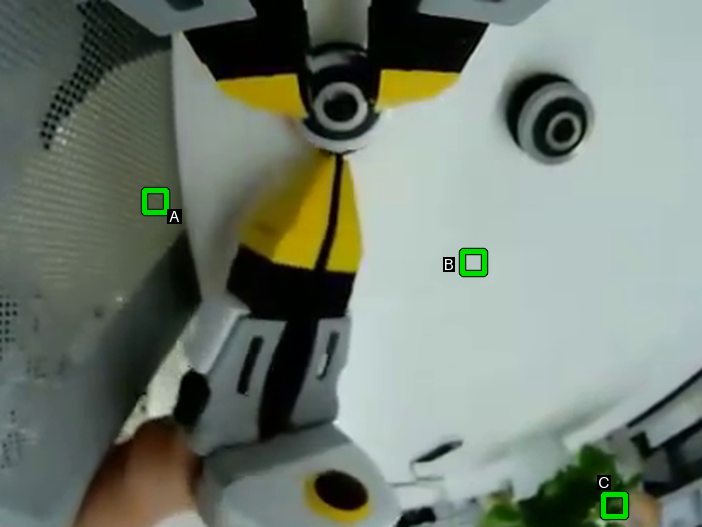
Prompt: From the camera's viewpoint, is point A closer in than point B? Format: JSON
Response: {"value": true}

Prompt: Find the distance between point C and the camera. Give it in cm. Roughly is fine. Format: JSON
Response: {"value_cm": 45}

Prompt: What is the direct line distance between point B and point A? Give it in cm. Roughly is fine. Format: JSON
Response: {"value_cm": 20}

